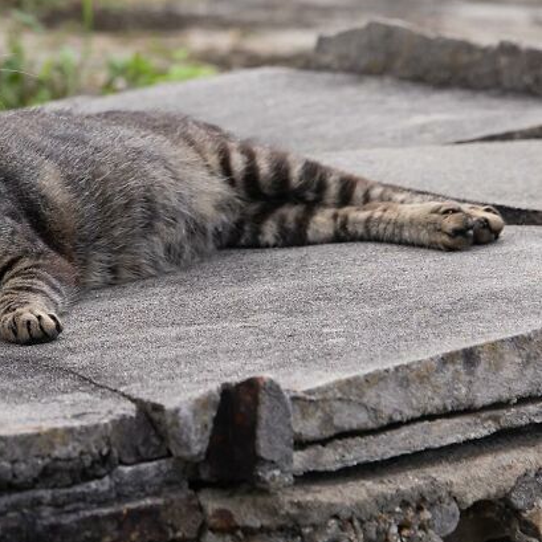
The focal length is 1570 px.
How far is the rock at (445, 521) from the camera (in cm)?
312.5
